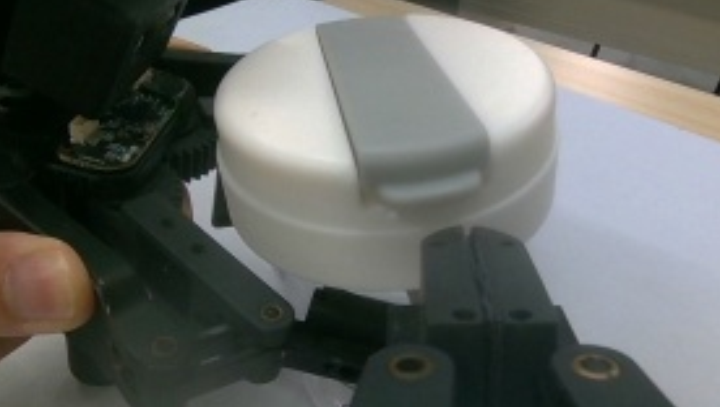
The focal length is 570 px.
lens-to-point at x=139, y=306 distance - 0.111 metres
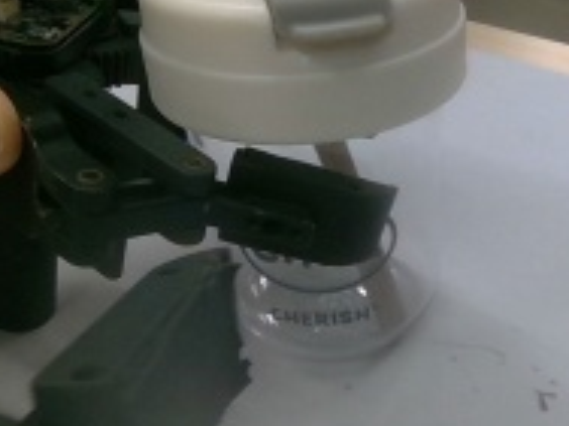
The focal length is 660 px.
lens-to-point at x=322, y=122 distance - 0.146 metres
